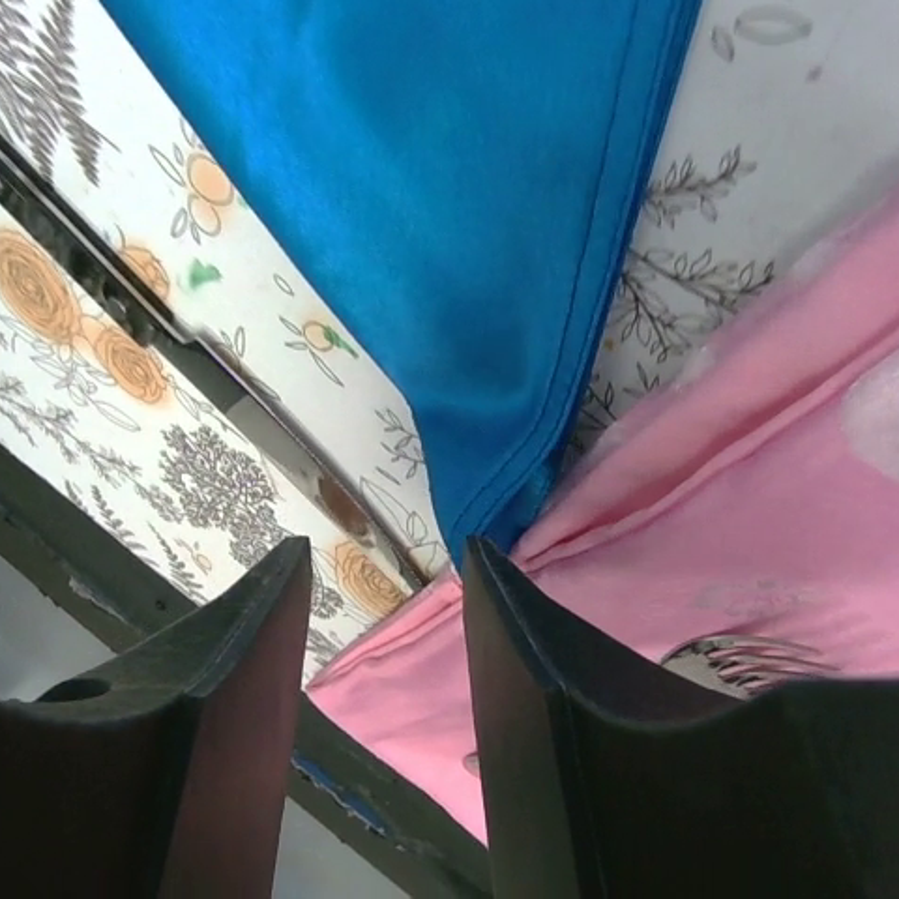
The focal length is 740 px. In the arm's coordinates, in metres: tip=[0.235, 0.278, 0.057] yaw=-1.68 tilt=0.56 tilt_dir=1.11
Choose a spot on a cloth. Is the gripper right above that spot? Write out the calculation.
Cloth: pixel (796, 495)
Spot straight below the gripper: (452, 470)
Gap right in the image ~ 0.067 m
Gap up in the image ~ 0.026 m, after correcting for the viewing angle (in raw pixels, the point is below the landing spot)
Image right, in the arm's axes = (cos(yaw), sin(yaw)) = (cos(-1.68), sin(-1.68)) = (-0.109, -0.994)
Image up, in the arm's axes = (-sin(yaw), cos(yaw)) = (0.994, -0.109)
Move = gap right * image right + gap up * image up = 0.067 * (-0.109, -0.994) + 0.026 * (0.994, -0.109) = (0.019, -0.069) m
Target = tip + move = (0.235, 0.278) + (0.019, -0.069) = (0.254, 0.209) m
Length of the move = sqrt(0.019**2 + (-0.069)**2) = 0.072 m
Lined up (within 0.02 m)? 0.072 >= 0.02, so no
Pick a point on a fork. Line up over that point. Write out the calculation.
Fork: pixel (738, 665)
Spot straight below the gripper: (452, 470)
Gap right in the image ~ 0.072 m
Gap up in the image ~ -0.032 m
Image right, in the arm's axes = (cos(yaw), sin(yaw)) = (cos(-1.68), sin(-1.68)) = (-0.109, -0.994)
Image up, in the arm's axes = (-sin(yaw), cos(yaw)) = (0.994, -0.109)
Move = gap right * image right + gap up * image up = 0.072 * (-0.109, -0.994) + (-0.032) * (0.994, -0.109) = (-0.040, -0.068) m
Target = tip + move = (0.235, 0.278) + (-0.040, -0.068) = (0.195, 0.210) m
Length of the move = sqrt((-0.040)**2 + (-0.068)**2) = 0.079 m
Lined up before the move (within 0.02 m)? 0.079 >= 0.02, so no
